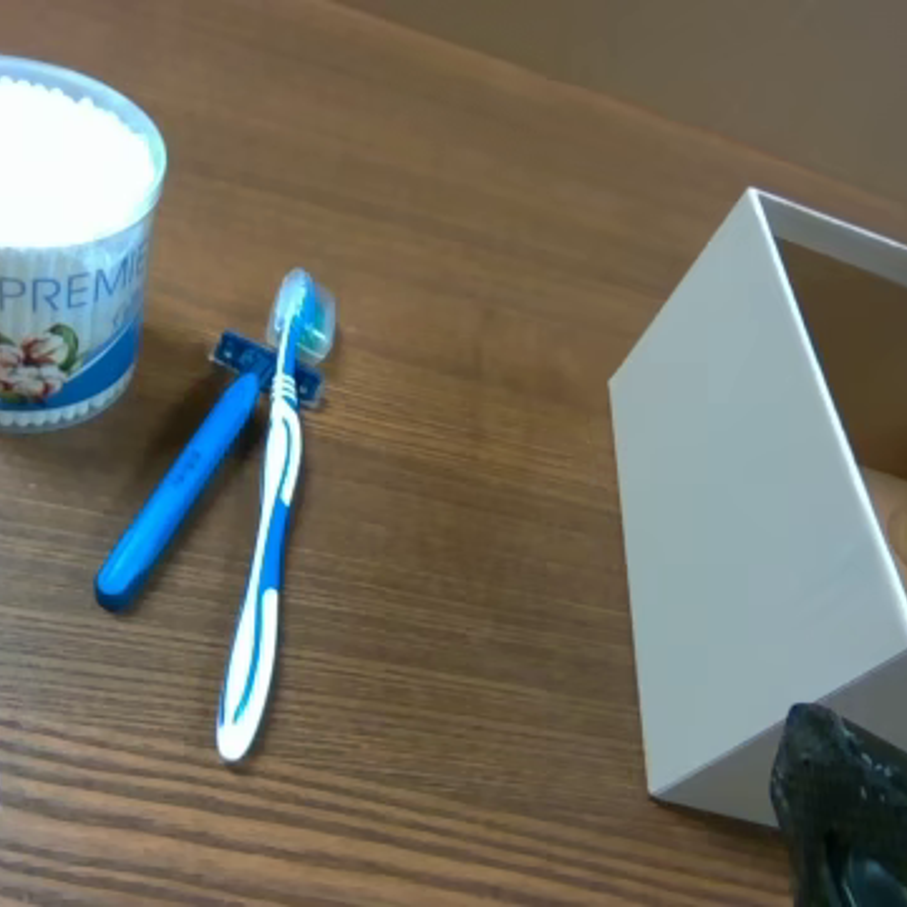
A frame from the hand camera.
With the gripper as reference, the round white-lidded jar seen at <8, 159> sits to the left.
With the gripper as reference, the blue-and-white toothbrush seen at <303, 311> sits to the left.
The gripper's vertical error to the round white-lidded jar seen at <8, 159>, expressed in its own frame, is 47 millimetres up.
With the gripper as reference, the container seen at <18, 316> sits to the left.
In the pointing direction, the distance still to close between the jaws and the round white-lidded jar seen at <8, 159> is 161 millimetres.
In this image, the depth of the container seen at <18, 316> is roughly 221 millimetres.
